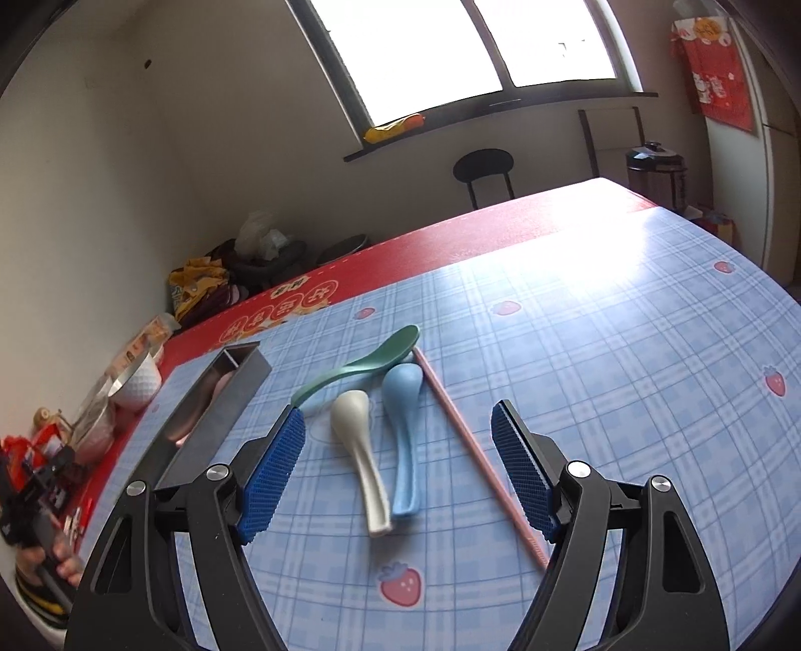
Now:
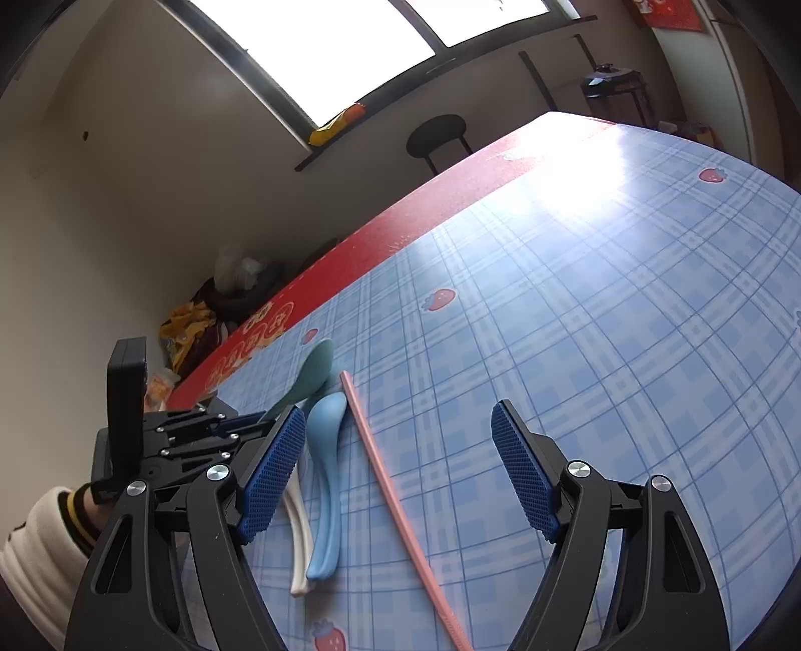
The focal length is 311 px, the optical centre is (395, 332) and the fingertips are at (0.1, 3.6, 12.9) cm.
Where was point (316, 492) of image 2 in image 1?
[390, 444]
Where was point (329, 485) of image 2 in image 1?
[409, 438]
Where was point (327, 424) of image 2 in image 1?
[407, 386]
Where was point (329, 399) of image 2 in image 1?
[404, 367]
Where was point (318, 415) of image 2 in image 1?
[398, 378]
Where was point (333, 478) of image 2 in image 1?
[412, 432]
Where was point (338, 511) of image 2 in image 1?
[417, 461]
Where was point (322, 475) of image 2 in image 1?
[402, 428]
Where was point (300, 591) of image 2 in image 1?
[382, 530]
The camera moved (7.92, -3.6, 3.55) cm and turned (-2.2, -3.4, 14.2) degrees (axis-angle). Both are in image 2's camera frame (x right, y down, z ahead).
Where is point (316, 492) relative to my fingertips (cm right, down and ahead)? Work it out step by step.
Match in image 1: (390, 444)
Lens distortion: too large to triangulate
Estimated depth ≈ 18.5 cm
Right of the camera ≈ -5.3 cm
Down from the camera ≈ 10.7 cm
From the fingertips = (right, down, depth) - fingertips = (-5.3, 10.7, 18.5) - (0.1, 3.6, 12.9) = (-5.4, 7.1, 5.6) cm
Between the fingers? no
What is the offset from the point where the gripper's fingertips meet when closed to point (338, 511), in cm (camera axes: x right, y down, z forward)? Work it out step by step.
Match in image 1: (417, 461)
Lens distortion: too large to triangulate
Estimated depth ≈ 16.0 cm
Right of the camera ≈ -3.4 cm
Down from the camera ≈ 10.6 cm
From the fingertips = (right, down, depth) - fingertips = (-3.4, 10.6, 16.0) - (0.1, 3.6, 12.9) = (-3.5, 7.0, 3.1) cm
Between the fingers? no
